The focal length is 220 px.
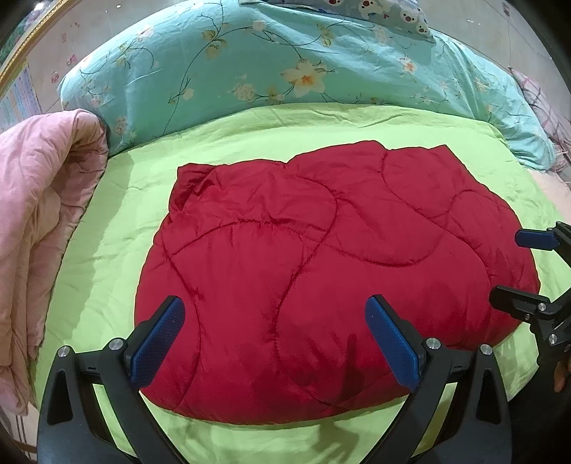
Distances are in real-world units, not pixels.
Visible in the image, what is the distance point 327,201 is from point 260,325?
0.429ft

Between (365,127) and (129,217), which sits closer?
(129,217)

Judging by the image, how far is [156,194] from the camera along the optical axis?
1.298 ft

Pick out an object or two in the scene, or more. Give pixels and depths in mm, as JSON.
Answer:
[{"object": "lime-green bed sheet", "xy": [118, 221], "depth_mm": 361}, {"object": "turquoise floral duvet", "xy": [286, 61], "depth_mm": 396}]

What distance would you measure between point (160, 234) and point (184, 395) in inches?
6.72

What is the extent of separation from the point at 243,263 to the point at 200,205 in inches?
4.07

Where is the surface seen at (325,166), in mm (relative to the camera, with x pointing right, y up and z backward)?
(60, 80, -249)

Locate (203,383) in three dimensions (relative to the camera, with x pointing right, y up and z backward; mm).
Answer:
(-54, -113, -132)

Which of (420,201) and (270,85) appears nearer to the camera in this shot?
(420,201)

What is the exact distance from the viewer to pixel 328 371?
12.5 centimetres

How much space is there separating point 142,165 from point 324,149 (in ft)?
1.436

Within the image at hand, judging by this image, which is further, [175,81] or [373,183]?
[175,81]

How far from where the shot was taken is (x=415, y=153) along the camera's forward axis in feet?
0.833

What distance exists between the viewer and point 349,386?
4.80 inches

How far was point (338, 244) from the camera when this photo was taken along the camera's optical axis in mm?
172

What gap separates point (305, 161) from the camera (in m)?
0.270

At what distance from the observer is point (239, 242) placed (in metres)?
0.191

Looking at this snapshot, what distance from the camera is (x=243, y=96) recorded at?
0.459 m
